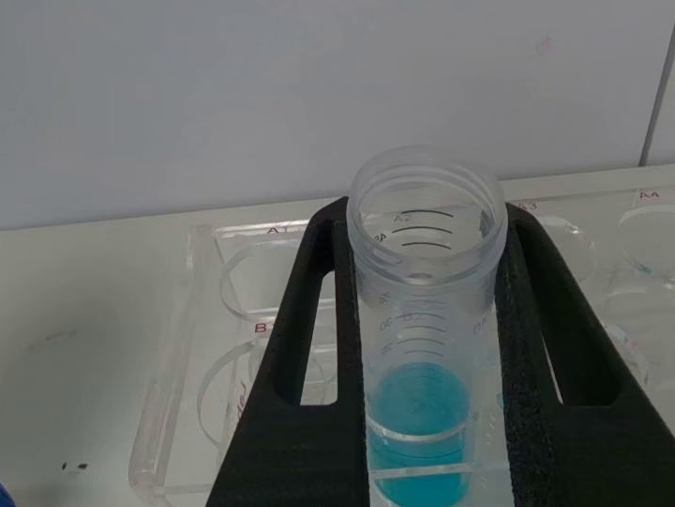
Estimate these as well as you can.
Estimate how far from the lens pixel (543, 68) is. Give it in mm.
263 millimetres.

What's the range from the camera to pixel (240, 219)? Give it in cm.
31.7 centimetres.

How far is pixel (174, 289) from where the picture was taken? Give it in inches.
11.3 inches.

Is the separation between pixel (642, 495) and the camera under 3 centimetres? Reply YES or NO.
NO.

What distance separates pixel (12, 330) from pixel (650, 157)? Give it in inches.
12.5 inches.

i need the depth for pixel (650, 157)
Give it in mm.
300 millimetres.

